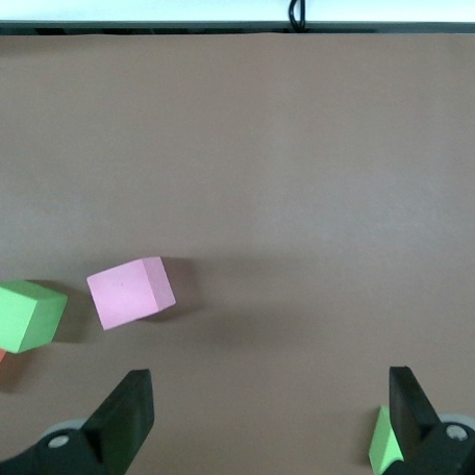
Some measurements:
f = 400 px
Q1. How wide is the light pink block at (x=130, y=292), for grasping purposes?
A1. ~7.8 cm.

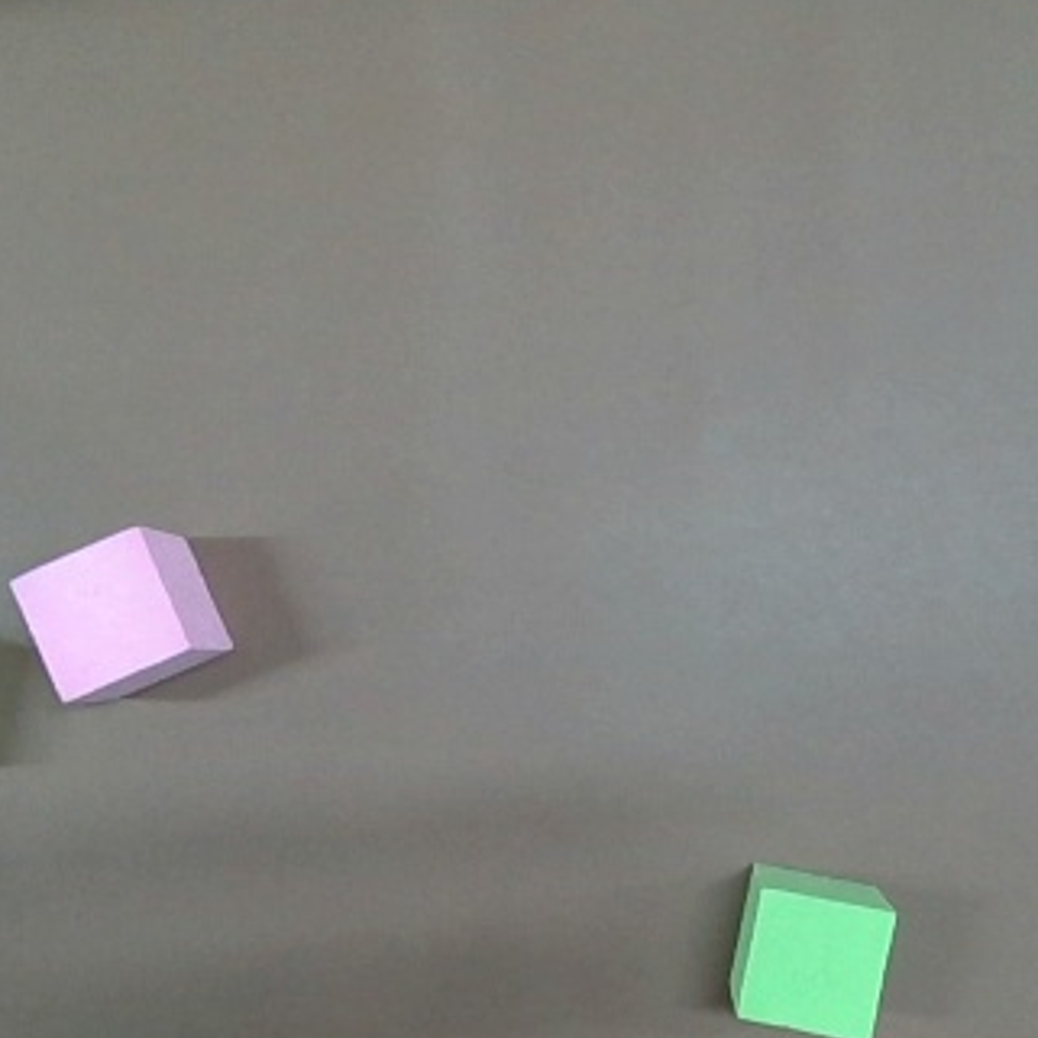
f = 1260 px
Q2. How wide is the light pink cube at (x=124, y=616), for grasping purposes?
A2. ~7.5 cm.

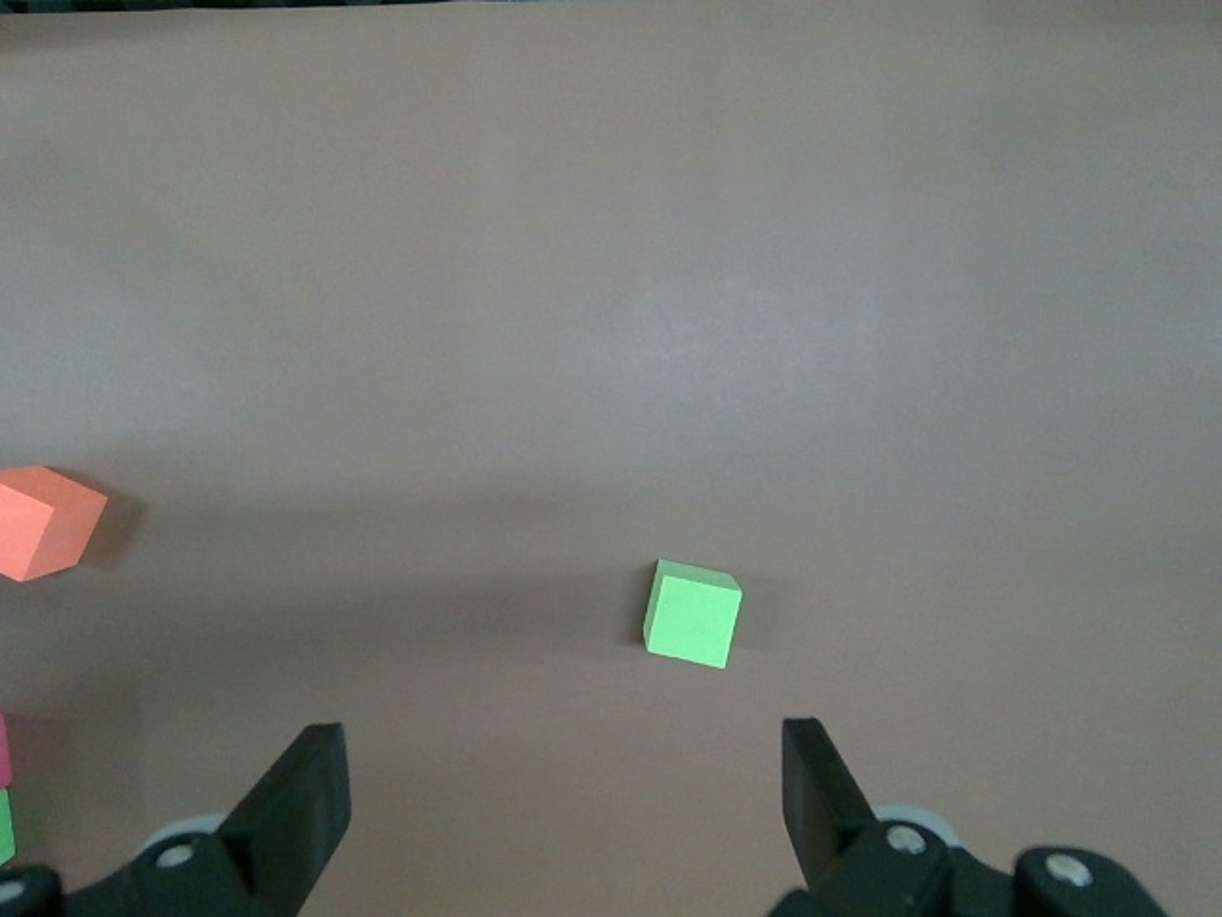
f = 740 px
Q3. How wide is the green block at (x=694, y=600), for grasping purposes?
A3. ~6.4 cm.

